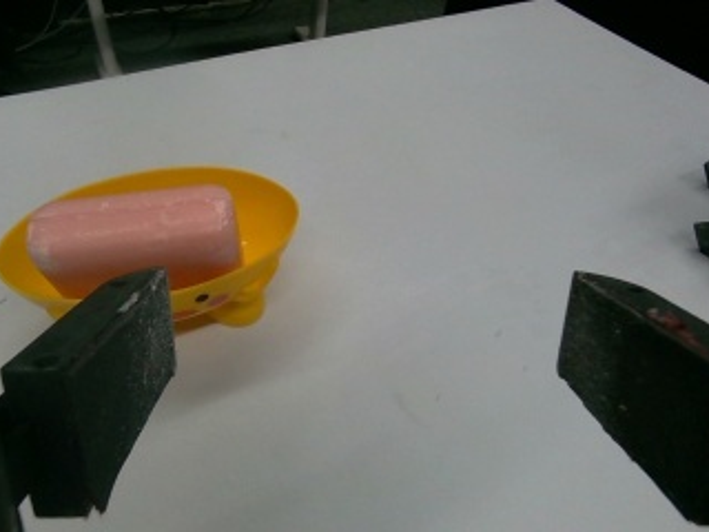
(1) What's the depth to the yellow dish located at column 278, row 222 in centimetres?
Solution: It's roughly 23.2 cm from the lens.
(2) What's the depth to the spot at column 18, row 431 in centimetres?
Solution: It's roughly 5.9 cm from the lens.
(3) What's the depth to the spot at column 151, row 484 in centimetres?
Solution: It's roughly 19.0 cm from the lens.
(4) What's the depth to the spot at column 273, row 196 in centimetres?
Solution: It's roughly 23.3 cm from the lens.
